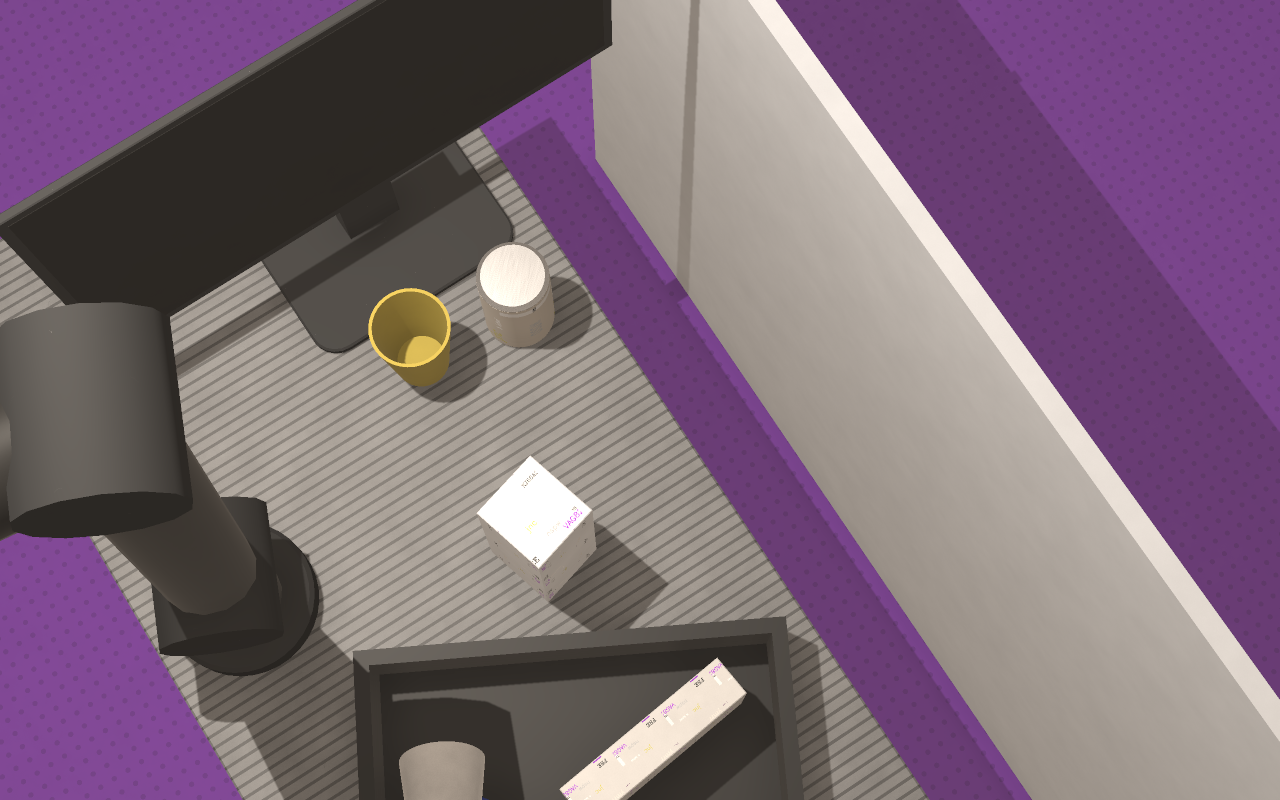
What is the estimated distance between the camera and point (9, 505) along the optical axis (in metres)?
1.11

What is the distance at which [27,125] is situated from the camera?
2.69 meters

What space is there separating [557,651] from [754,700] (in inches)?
7.50

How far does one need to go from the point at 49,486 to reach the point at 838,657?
61.52 inches

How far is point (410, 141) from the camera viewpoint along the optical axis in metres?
1.72

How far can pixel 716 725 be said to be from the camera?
1757mm

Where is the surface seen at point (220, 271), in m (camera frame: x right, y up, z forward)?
(-0.370, 0.113, 1.719)

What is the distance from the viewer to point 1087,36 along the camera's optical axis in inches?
107.38

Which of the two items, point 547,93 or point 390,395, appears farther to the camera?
point 547,93

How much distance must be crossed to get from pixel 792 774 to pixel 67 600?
1218mm

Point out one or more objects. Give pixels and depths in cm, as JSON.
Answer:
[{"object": "box", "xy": [538, 528], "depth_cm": 161.6}]

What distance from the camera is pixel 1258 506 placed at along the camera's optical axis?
2.56m

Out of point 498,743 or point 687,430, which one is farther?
point 687,430

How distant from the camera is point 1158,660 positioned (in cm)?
168.9

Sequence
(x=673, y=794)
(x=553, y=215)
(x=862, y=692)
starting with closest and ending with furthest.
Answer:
1. (x=673, y=794)
2. (x=862, y=692)
3. (x=553, y=215)

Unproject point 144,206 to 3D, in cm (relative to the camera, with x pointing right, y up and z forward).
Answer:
(-38.7, 15.1, 152.4)

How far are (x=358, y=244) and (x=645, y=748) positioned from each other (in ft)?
1.84

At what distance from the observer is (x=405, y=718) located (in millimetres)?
1758
